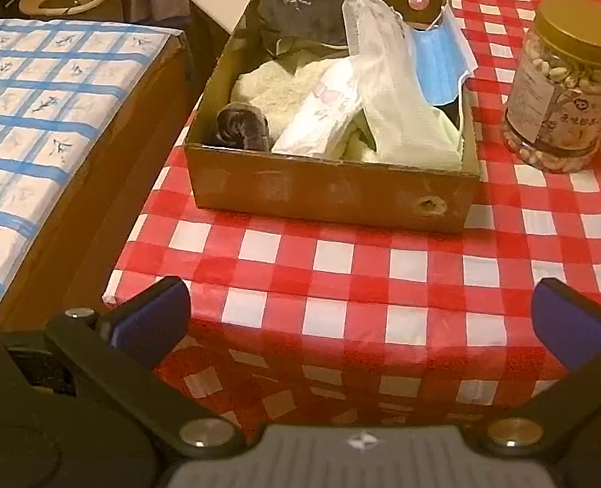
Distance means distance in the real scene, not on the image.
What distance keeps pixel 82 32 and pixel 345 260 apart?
104.5 cm

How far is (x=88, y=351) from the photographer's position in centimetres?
8.6

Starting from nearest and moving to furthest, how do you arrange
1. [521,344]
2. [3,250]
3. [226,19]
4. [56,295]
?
[521,344] → [3,250] → [56,295] → [226,19]

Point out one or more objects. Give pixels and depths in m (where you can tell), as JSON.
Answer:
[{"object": "brown cardboard box", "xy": [330, 195], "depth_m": 0.376}, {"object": "blue face mask", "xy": [438, 58], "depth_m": 0.493}, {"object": "white mesh bag", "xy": [396, 89]}, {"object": "nut jar", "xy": [568, 89], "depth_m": 0.369}]

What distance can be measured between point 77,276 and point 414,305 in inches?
28.30

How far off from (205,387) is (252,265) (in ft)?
0.408

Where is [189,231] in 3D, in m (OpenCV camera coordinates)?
(-0.085, -0.008, 0.397)

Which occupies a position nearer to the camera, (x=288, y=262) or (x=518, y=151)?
(x=288, y=262)

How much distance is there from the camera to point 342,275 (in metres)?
0.373

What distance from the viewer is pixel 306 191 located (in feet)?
1.235

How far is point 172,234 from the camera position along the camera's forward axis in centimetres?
39.7

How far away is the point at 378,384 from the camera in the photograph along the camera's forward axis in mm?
360

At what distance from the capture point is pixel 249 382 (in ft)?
1.316

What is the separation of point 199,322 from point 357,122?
0.197m

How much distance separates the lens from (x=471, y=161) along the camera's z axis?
0.361 m

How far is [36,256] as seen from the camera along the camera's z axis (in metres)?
0.762

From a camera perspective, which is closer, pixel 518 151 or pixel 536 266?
pixel 536 266

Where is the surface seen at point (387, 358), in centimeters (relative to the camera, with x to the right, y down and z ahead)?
(5.5, 7.7, 33.9)
